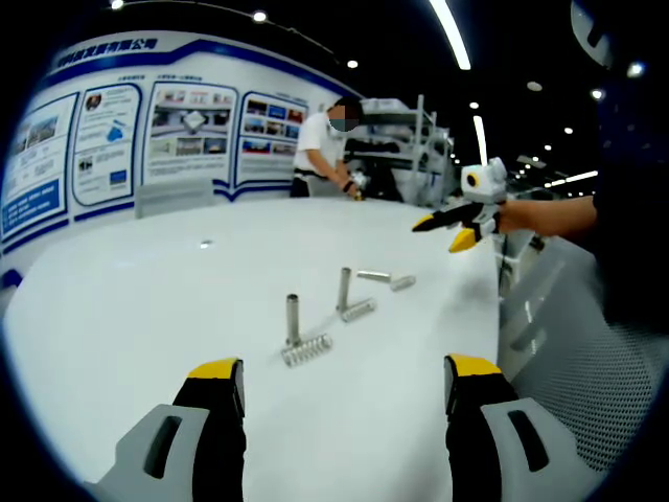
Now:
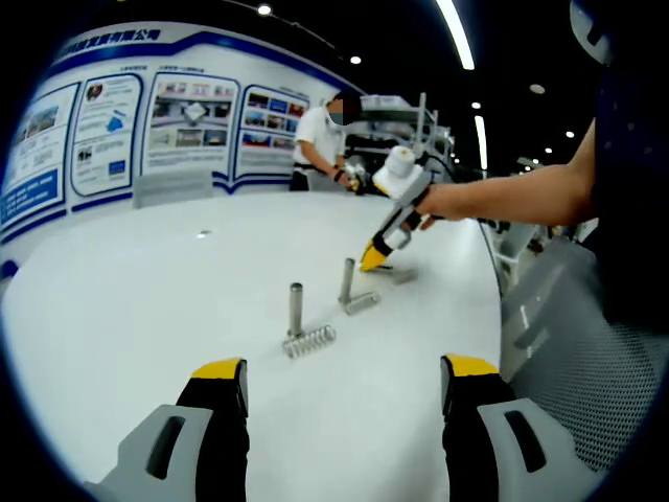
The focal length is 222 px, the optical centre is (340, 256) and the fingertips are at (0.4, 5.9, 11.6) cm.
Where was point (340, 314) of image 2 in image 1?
[337, 322]
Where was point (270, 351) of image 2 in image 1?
[268, 359]
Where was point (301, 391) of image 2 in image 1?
[298, 397]
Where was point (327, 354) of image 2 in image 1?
[325, 361]
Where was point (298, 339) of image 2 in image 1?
[296, 347]
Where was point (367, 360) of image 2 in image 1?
[363, 366]
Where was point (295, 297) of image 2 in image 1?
[291, 307]
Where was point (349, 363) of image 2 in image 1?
[345, 370]
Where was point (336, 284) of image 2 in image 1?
[333, 293]
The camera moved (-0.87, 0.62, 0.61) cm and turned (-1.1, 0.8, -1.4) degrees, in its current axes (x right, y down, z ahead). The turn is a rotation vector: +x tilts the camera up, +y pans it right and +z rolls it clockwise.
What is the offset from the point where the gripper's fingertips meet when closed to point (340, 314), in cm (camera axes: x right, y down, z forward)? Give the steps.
Match in image 1: (337, 322)
Lens distortion: small
Corrected for the turn = (337, 322) rotated by (1.1, -0.8, 1.4) degrees = (332, 317)
Shift in x = 332 - 340 = -8 px, too small to triangulate
Depth ≈ 25.7 cm
Right of the camera ≈ 0.0 cm
Down from the camera ≈ 6.9 cm
Offset = (right, down, depth) - fingertips = (0.0, 6.9, 25.7) - (0.4, 5.9, 11.6) = (-0.4, 1.0, 14.1) cm
Between the fingers? no
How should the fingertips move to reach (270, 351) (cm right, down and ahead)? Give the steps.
Match in image 1: (268, 359)
Lens distortion: too large to triangulate
Depth ≈ 18.5 cm
Right of the camera ≈ -6.5 cm
Down from the camera ≈ 8.9 cm
Offset = (right, down, depth) - fingertips = (-6.5, 8.9, 18.5) - (0.4, 5.9, 11.6) = (-6.9, 3.0, 6.9) cm
Between the fingers? no
